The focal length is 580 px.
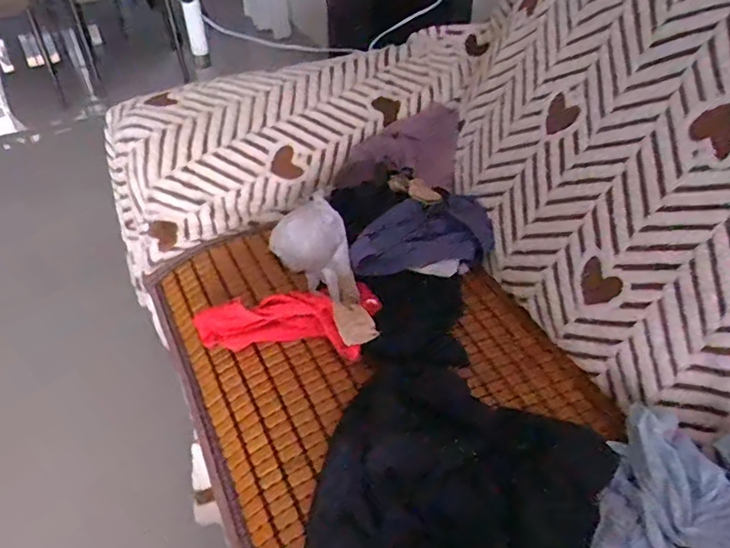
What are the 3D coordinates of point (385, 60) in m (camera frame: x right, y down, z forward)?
(0.043, -0.451, 1.223)

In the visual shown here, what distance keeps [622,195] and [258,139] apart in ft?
2.10

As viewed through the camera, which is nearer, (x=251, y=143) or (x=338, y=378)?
(x=338, y=378)

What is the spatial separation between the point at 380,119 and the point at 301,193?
8.93 inches

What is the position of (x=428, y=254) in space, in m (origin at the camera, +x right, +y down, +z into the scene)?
(0.109, -0.034, 0.997)

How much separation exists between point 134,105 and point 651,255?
92.1 cm

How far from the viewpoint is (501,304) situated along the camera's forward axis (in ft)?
3.10

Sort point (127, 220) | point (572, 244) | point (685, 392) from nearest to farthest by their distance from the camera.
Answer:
point (685, 392)
point (572, 244)
point (127, 220)

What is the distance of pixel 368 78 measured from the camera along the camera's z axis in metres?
1.20

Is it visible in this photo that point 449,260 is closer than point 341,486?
No

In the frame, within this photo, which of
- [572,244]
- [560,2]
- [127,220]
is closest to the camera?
[572,244]

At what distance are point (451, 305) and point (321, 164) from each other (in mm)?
411

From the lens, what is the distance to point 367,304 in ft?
2.71

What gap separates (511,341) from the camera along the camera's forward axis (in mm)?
893

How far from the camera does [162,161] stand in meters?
1.04

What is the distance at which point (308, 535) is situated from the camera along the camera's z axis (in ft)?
2.14

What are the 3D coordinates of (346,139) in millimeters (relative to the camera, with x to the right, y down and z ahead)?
(-37, -264, 1142)

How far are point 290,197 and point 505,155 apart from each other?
0.41 meters

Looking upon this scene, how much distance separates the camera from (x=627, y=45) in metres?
0.85

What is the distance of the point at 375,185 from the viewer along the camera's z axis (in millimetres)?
1065

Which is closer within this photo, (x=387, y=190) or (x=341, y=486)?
(x=341, y=486)

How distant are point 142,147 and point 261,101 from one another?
0.24 m

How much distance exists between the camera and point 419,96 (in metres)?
1.21
